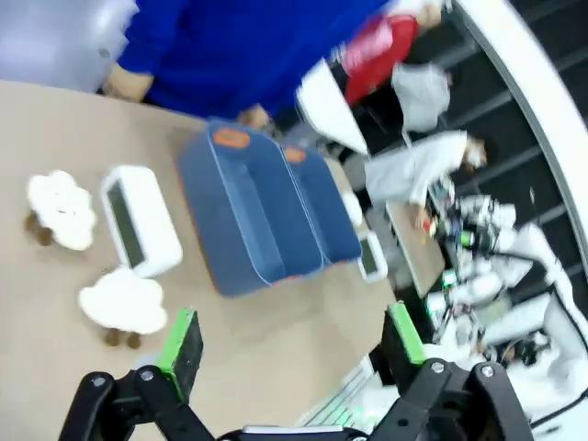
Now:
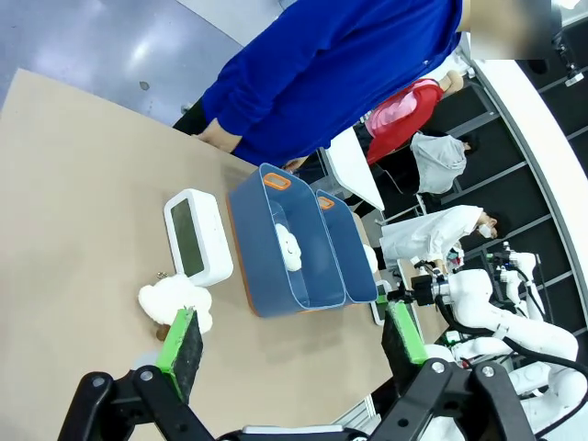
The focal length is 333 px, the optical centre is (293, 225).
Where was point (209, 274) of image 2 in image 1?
[153, 263]
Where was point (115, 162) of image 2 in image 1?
[39, 150]
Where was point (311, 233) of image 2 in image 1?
[280, 192]
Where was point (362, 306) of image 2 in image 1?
[346, 263]
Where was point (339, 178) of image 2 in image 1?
[313, 124]
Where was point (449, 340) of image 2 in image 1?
[446, 285]
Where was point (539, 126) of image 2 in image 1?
[524, 60]
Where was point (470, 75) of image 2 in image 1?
[448, 10]
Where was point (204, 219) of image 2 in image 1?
[139, 200]
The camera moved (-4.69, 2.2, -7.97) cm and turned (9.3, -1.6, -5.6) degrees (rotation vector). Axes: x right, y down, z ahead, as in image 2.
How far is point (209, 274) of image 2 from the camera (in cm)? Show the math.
Same point in image 1: (153, 263)
Lens distortion: too large to triangulate
Depth by eye ≈ 42.9 cm
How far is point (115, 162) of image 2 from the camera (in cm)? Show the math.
Same point in image 1: (39, 150)
Lens distortion: too large to triangulate
Depth by eye ≈ 43.5 cm
